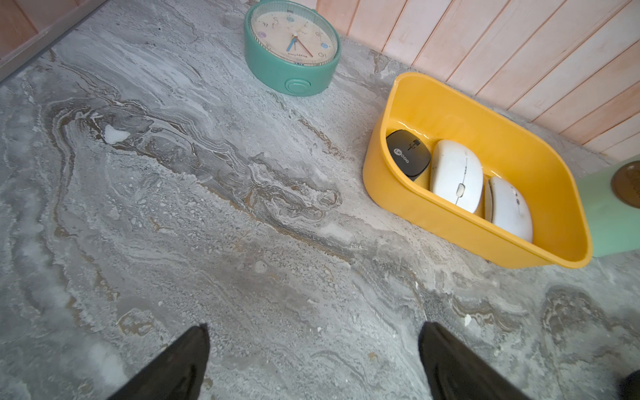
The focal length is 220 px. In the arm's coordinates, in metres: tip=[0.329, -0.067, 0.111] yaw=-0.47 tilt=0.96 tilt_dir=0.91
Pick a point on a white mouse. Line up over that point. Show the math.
White mouse: at (456, 167)
Where the gripper would land: (282, 328)
Offset right in the picture ≈ 0.186 m
Offset up in the picture ≈ 0.154 m
Picture right, in the arm's axes = (cos(yaw), sin(yaw)) = (cos(-0.47), sin(-0.47)) = (0.892, -0.453)
Picture up, in the arm's axes = (-sin(yaw), cos(yaw)) = (0.453, 0.892)
Move = offset right × picture right + offset up × picture up = 0.186 × (0.892, -0.453) + 0.154 × (0.453, 0.892) = (0.236, 0.053) m
New position = tip + move = (0.329, -0.067) + (0.236, 0.053) = (0.565, -0.014) m
Distance to move = √(0.236² + 0.053²) = 0.242 m
Lined up to begin with (within 0.02 m)? 0.242 ≥ 0.02, so no
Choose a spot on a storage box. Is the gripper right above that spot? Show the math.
Storage box: at (427, 109)
Where the gripper would land: (282, 328)
Offset right in the picture ≈ 0.165 m
Offset up in the picture ≈ 0.233 m
Picture right, in the arm's axes = (cos(yaw), sin(yaw)) = (cos(-0.47), sin(-0.47)) = (0.892, -0.453)
Picture up, in the arm's axes = (-sin(yaw), cos(yaw)) = (0.453, 0.892)
Move = offset right × picture right + offset up × picture up = 0.165 × (0.892, -0.453) + 0.233 × (0.453, 0.892) = (0.253, 0.133) m
New position = tip + move = (0.329, -0.067) + (0.253, 0.133) = (0.582, 0.066) m
Distance to move = √(0.253² + 0.133²) = 0.286 m
Lined up (within 0.02 m)? 0.286 ≥ 0.02, so no
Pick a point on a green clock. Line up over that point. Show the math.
Green clock: at (292, 40)
Where the gripper would land: (282, 328)
Offset right in the picture ≈ -0.012 m (measured in the arm's xy plane; from this camera angle, the point appears right of the landing spot)
Offset up in the picture ≈ 0.298 m
Picture right, in the arm's axes = (cos(yaw), sin(yaw)) = (cos(-0.47), sin(-0.47)) = (0.892, -0.453)
Picture up, in the arm's axes = (-sin(yaw), cos(yaw)) = (0.453, 0.892)
Move = offset right × picture right + offset up × picture up = -0.012 × (0.892, -0.453) + 0.298 × (0.453, 0.892) = (0.124, 0.271) m
New position = tip + move = (0.329, -0.067) + (0.124, 0.271) = (0.453, 0.204) m
Distance to move = √(0.124² + 0.271²) = 0.298 m
Lined up to begin with (within 0.02 m)? 0.298 ≥ 0.02, so no
